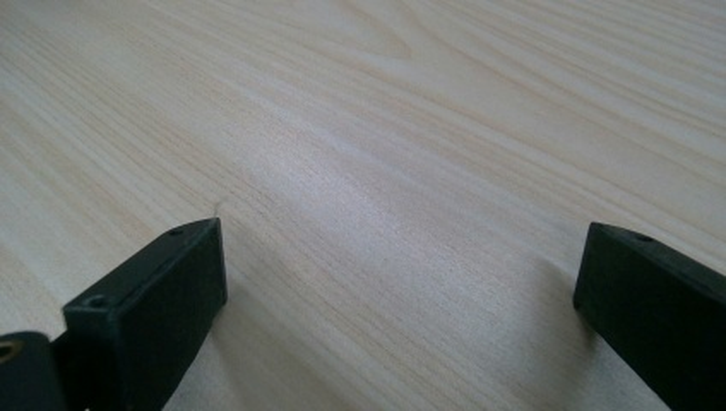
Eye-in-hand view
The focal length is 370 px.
- Need the farther of the spot at x=673, y=144 and the spot at x=170, y=321 from the camera. Answer in JSON.
- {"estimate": "spot at x=673, y=144"}
- Can you estimate how far the spot at x=464, y=93 is from the spot at x=255, y=384? Measure in cm. A rough figure will do. Answer in JSON.
- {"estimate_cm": 11}
- From the camera, how far is the spot at x=696, y=322? Measure in cm. A rough figure will do. Answer in JSON.
- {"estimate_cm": 6}
- How far away does the spot at x=255, y=384 sit from the point where this was shot? Measure in cm. A rough figure will do. Answer in JSON.
- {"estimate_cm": 9}
- How far into the scene is the spot at x=464, y=93, counting from the camera? Measure in cm. A rough figure will do. Answer in JSON.
- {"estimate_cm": 13}
- What distance separates the spot at x=624, y=153 from the camera? Measure in cm. A rough figure will do. Answer in JSON.
- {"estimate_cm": 12}
- Looking at this photo, what's the depth of the spot at x=331, y=84? Measure in cm. A rough figure will do. Answer in JSON.
- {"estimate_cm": 13}
- The spot at x=624, y=153 to the spot at x=170, y=321, how far? Measure in cm. A rough figure will do. Answer in JSON.
- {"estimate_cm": 13}
